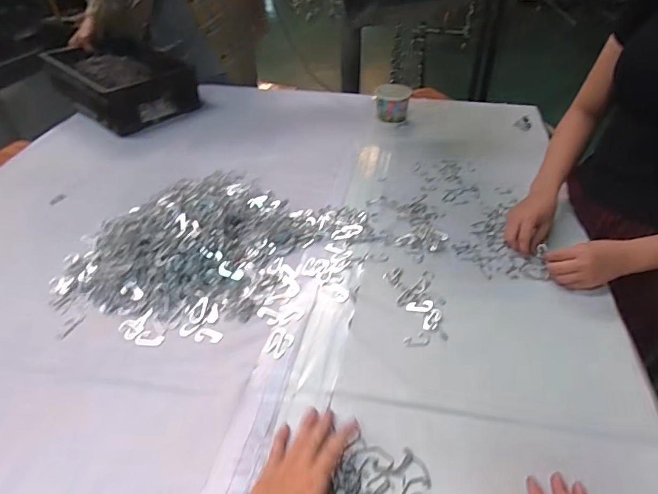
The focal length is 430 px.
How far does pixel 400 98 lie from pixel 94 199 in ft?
2.45

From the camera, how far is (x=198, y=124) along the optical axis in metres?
1.21

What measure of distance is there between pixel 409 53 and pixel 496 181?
1.43 meters

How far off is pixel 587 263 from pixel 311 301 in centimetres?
41.2

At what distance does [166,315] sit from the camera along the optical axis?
64.8cm

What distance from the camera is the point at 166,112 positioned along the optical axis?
1.19m

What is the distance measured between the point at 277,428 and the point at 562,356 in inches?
15.20

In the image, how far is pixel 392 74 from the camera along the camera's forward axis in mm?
2223

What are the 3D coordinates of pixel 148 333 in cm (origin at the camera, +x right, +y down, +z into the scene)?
(-25.7, 12.4, 62.6)

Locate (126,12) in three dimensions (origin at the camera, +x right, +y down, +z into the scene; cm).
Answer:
(-59.5, -69.3, 130.1)

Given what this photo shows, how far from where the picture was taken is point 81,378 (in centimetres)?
56.7

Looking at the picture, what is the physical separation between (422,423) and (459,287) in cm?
23.7

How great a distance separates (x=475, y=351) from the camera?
22.77 inches

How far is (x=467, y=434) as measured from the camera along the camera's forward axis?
0.49m

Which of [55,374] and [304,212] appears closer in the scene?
[55,374]

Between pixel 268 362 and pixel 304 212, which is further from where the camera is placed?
pixel 304 212

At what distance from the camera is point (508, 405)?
1.702ft

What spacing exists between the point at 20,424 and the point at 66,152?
29.04 inches

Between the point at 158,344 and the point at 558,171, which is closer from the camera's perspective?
the point at 158,344

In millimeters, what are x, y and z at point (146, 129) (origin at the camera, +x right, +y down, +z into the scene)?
(-487, -315, 1180)

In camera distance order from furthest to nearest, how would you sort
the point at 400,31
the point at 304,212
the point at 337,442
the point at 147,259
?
the point at 400,31, the point at 304,212, the point at 147,259, the point at 337,442

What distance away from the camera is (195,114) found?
1.24 m

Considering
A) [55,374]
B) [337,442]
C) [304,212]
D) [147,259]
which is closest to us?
[337,442]
